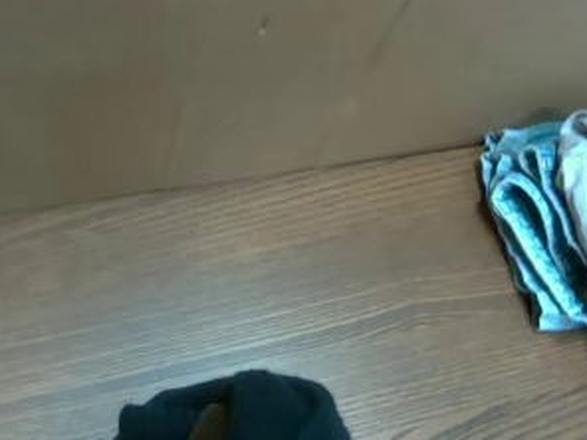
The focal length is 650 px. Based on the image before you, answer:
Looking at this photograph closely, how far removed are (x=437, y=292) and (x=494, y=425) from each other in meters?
0.123

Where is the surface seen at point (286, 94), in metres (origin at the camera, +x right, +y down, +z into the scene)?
(-0.006, -0.097, 0.495)

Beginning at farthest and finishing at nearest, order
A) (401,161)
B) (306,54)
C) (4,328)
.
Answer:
1. (401,161)
2. (4,328)
3. (306,54)

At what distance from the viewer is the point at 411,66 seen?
1.679 feet

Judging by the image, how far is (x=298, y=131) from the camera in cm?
55.8

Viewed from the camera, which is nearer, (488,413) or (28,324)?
(28,324)

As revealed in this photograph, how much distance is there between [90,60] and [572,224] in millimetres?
443

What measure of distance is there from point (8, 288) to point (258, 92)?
262 millimetres

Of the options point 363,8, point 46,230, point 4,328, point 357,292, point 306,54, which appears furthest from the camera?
point 357,292

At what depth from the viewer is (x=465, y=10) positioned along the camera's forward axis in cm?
46.3

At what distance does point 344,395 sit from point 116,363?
0.618 ft

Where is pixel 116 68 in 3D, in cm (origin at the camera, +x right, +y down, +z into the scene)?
(-11.3, -9.6, 40.1)

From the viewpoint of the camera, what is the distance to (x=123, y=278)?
1.789 ft

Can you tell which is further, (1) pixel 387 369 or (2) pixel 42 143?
(1) pixel 387 369

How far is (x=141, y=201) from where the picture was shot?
1.917 feet

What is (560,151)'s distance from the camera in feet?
2.039

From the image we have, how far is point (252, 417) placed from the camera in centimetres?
8.4

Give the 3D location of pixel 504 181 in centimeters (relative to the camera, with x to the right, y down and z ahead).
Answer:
(19.9, -3.7, 62.2)

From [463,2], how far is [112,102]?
0.252 m

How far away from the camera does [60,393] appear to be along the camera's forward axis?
49.0 cm

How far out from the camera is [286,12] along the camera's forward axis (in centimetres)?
40.1

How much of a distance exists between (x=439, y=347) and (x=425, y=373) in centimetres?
2.9
